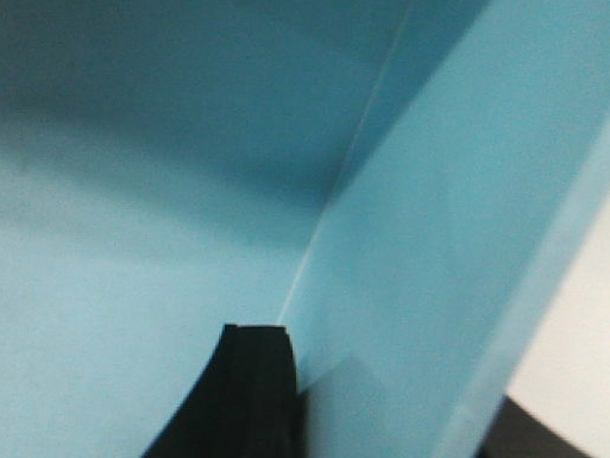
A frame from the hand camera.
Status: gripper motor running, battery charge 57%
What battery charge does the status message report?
57%
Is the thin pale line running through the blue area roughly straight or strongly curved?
Roughly straight
Is the point at 433,2 set back farther from the camera than the light blue bin @ 476,174?
Yes.
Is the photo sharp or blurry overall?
Blurry
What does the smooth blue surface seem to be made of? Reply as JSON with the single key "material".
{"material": "plastic"}
